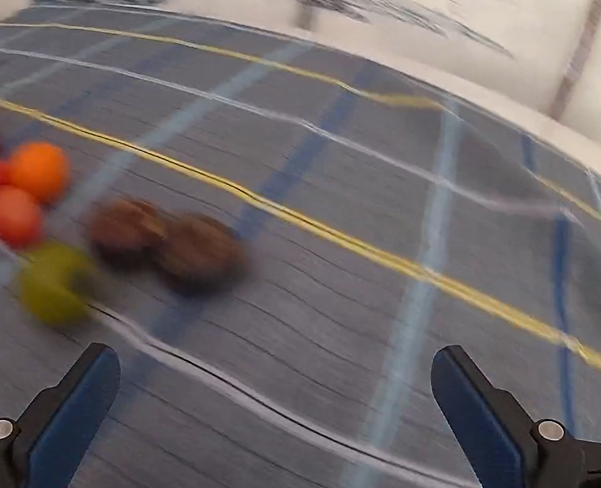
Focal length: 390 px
The surface at (363,244) or the surface at (66,77), which one's closer? Use a full sentence.
Answer:
Of the surface at (66,77) and the surface at (363,244), the lower depth value goes to the surface at (363,244).
The surface at (241,137) or the surface at (368,451), which one's closer? Use a full sentence.
Answer:
Of the surface at (368,451) and the surface at (241,137), the lower depth value goes to the surface at (368,451).
The surface at (181,255) or the surface at (392,85), which one's closer? Use a full sentence.
Answer:
Of the surface at (392,85) and the surface at (181,255), the lower depth value goes to the surface at (181,255).
Distance of the surface at (155,225) from the lens? Use a full sentence.
Answer:
Judging by eye, the surface at (155,225) is 18.3 centimetres from the camera.
How far apart are the surface at (392,85) and the surface at (155,225) in real space, point to point? Use a full sentence.
Answer:
In the real scene, the surface at (392,85) and the surface at (155,225) are separated by 32.9 centimetres, point to point.
